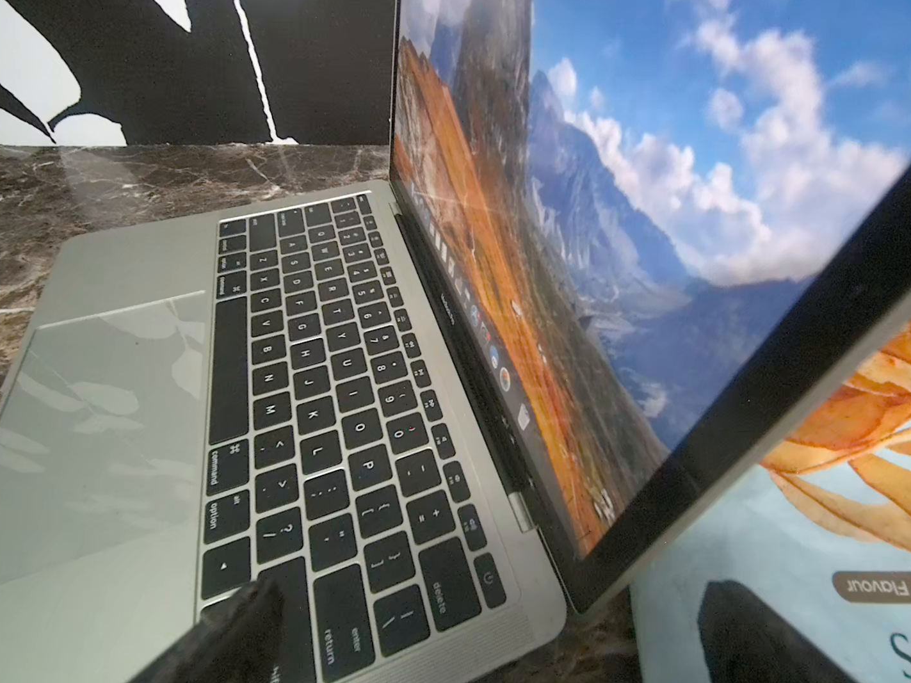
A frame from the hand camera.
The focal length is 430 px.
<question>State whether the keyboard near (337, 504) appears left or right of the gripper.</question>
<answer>left</answer>
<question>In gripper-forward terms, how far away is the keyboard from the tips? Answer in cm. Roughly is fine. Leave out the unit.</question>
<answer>7</answer>
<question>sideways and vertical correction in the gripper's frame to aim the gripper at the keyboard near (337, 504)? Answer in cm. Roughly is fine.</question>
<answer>6 left, 4 down</answer>
